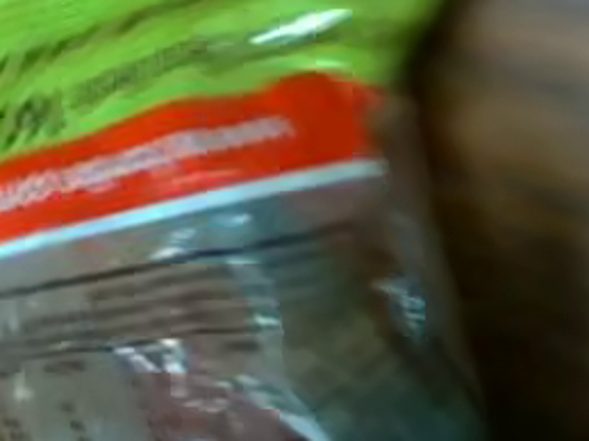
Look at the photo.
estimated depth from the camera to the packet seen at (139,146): 2.8 inches
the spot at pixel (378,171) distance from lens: 2.7 inches
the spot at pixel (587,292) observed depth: 3.4 inches
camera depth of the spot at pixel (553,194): 3.3 inches
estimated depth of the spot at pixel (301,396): 2.7 inches
